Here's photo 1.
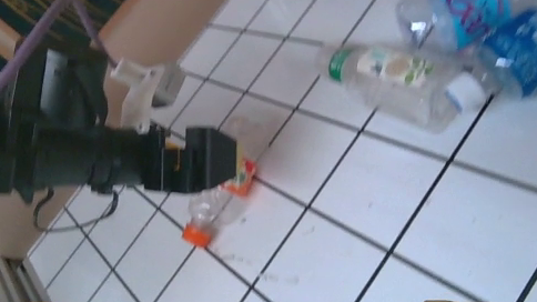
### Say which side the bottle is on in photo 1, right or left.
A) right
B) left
A) right

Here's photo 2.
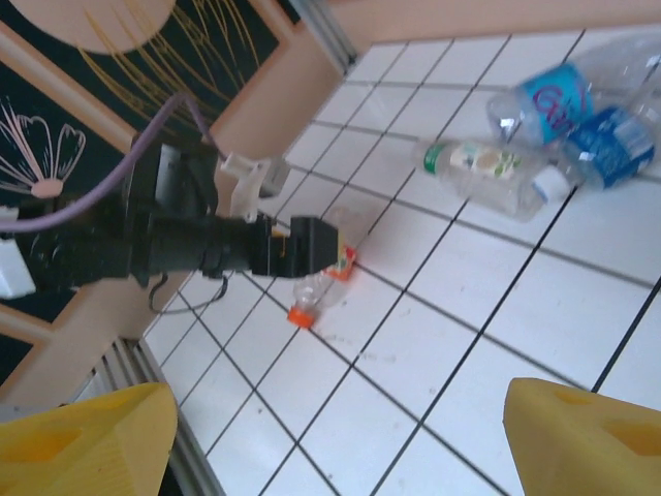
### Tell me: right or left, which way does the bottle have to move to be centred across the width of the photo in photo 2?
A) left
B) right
A) left

